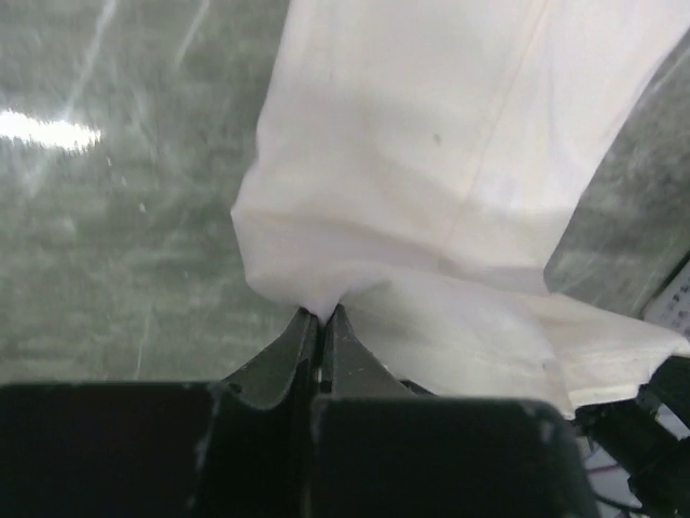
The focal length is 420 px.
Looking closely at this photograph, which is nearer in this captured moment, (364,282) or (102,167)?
(364,282)

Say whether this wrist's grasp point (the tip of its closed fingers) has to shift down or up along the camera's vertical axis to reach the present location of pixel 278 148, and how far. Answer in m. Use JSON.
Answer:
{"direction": "up", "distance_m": 0.077}

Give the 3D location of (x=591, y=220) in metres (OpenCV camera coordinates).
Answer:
(0.195, -0.032, 0.330)

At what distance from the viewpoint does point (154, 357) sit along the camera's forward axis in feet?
0.84

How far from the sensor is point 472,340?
18.7 cm

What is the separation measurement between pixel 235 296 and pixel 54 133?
12.2cm

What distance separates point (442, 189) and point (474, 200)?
0.03 m

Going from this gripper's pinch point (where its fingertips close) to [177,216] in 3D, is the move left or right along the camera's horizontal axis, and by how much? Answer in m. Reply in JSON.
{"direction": "left", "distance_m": 0.081}

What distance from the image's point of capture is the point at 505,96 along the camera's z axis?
9.80 inches

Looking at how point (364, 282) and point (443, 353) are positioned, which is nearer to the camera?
point (364, 282)

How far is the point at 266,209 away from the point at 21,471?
206 millimetres

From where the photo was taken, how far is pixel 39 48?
0.555ft

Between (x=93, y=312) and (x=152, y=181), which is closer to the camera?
(x=152, y=181)

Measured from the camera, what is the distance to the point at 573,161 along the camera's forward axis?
0.29 metres

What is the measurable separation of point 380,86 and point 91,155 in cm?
14.6

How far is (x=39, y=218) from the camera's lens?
7.81 inches

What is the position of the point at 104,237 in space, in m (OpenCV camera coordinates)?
(-0.121, -0.012, 0.212)

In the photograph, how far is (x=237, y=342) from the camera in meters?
0.27

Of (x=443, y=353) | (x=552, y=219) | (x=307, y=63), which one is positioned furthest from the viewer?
(x=552, y=219)

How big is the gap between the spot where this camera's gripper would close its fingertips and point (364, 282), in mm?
17

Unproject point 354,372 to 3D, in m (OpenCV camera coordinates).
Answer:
(0.002, 0.023, 0.086)

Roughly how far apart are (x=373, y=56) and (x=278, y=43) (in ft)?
0.16

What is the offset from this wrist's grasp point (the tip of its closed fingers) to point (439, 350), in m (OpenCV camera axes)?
(0.047, 0.021, 0.033)

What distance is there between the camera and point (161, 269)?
0.756 ft

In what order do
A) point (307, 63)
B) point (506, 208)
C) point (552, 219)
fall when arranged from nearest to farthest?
point (307, 63), point (506, 208), point (552, 219)

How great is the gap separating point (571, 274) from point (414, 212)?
17.8 centimetres

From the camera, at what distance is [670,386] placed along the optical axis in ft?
0.72
